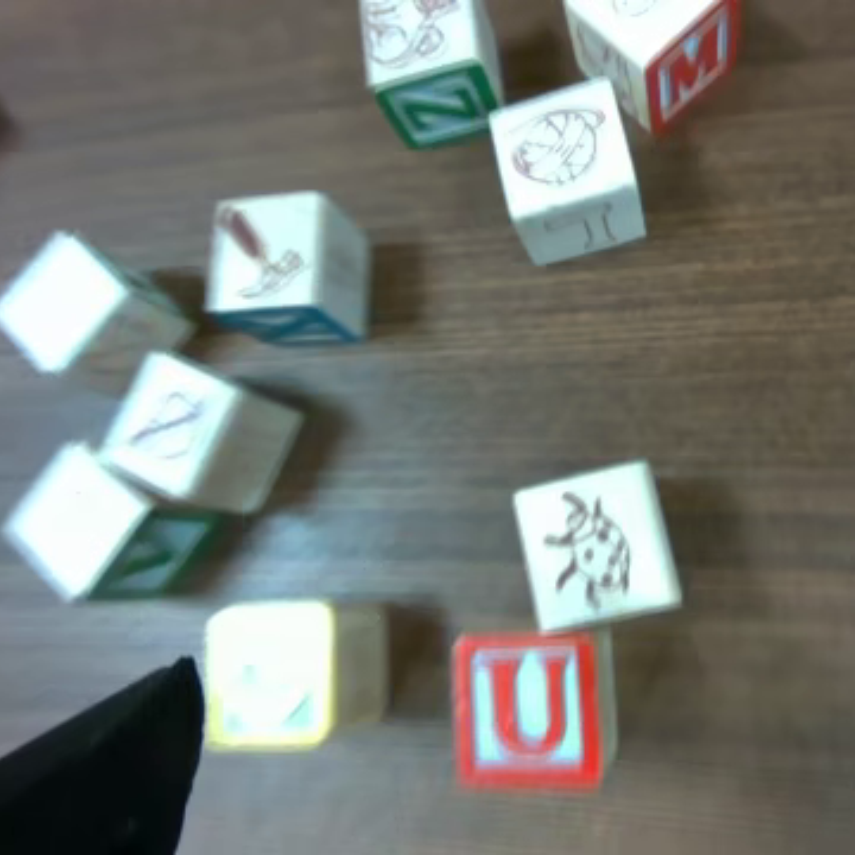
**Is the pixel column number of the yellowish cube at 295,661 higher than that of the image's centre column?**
No

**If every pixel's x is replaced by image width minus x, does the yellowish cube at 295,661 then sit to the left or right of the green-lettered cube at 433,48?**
Right

